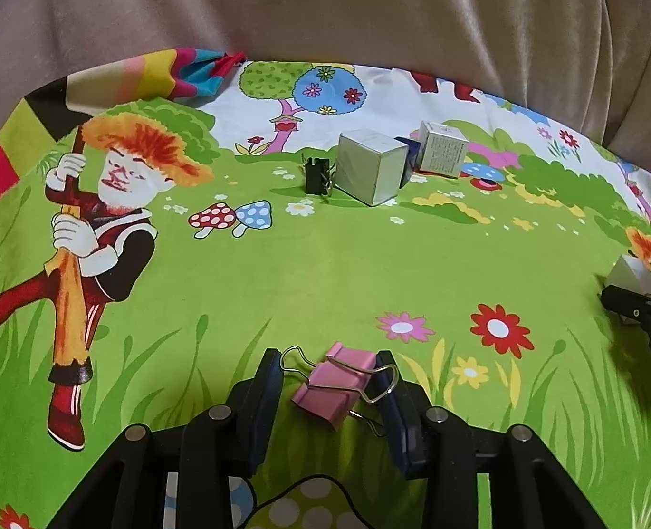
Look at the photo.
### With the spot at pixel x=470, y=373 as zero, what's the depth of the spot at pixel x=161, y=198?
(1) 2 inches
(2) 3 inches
2

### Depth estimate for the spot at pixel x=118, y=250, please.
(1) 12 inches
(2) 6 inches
2

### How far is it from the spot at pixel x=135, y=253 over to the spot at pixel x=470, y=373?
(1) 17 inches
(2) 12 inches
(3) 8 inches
3

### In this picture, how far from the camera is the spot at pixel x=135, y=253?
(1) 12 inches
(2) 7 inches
2

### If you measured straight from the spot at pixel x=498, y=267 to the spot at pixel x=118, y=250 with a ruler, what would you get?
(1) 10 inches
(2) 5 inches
1

